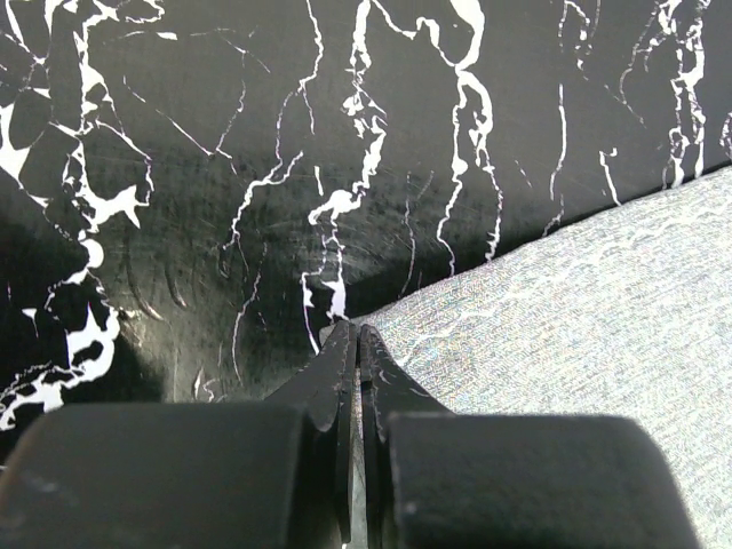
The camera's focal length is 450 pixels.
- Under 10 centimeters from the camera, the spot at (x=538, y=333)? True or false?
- false
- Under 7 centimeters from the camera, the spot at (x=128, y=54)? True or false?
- false
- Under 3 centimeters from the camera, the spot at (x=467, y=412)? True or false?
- false
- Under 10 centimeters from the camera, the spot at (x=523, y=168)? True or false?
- false
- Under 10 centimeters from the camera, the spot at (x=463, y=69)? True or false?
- false
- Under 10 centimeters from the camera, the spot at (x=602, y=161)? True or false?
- false
